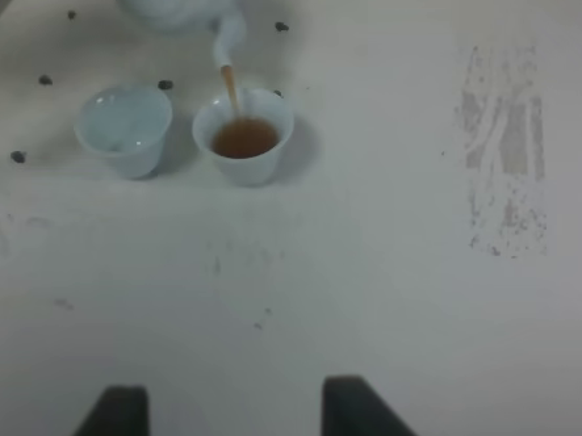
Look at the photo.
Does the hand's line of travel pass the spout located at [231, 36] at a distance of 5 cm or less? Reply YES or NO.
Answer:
YES
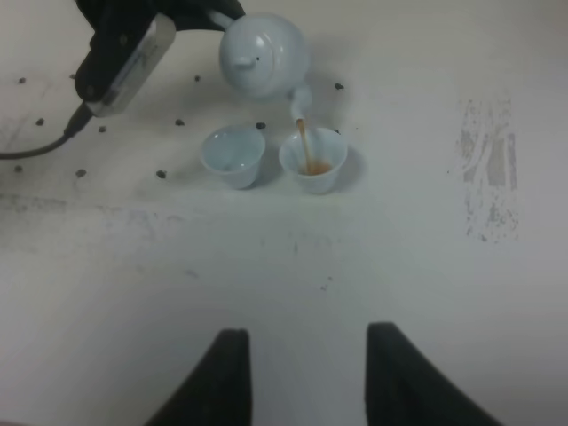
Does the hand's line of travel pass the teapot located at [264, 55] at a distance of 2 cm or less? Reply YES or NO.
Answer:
NO
